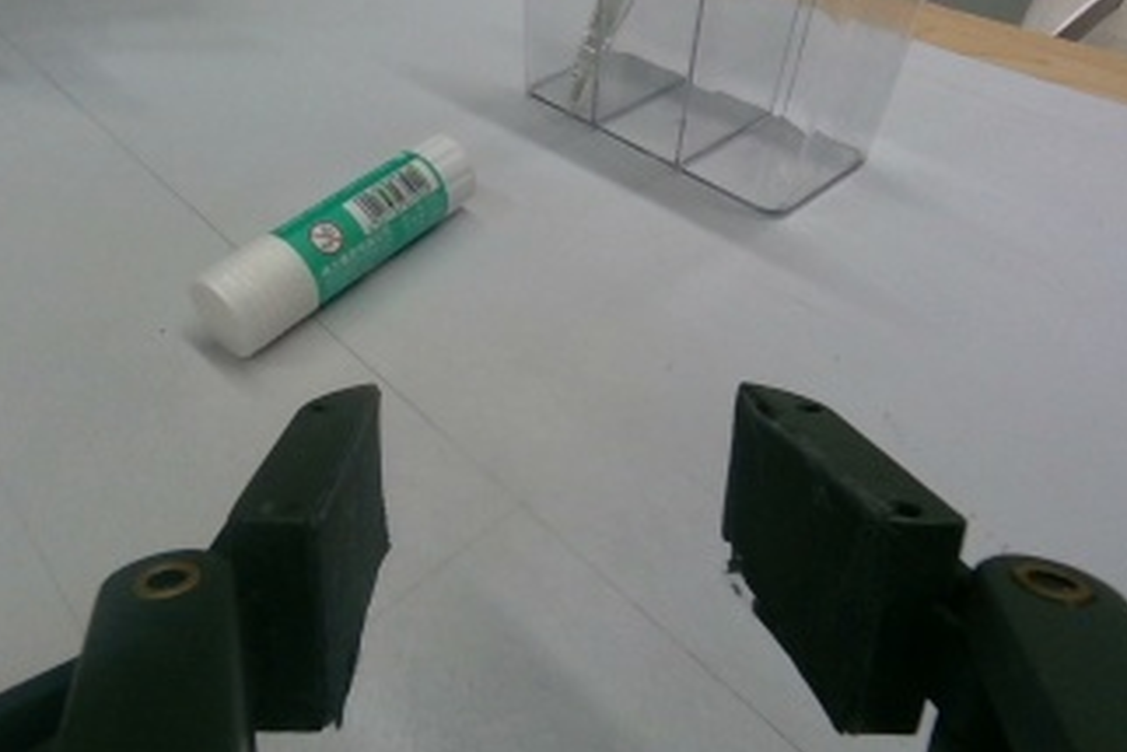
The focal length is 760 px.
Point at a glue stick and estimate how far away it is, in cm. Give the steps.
Location: (302, 264)
Edge pixels: (313, 208), (360, 277)
Apparent size = sqrt((360 - 313)**2 + (277 - 208)**2) = 83 px
Physical size ~ 2.4 cm
Distance = focal length * physical size / apparent size = 760 * 2.4 / 83 = 22.0 cm
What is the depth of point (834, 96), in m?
0.227
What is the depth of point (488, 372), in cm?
21.0
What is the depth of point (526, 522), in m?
0.177
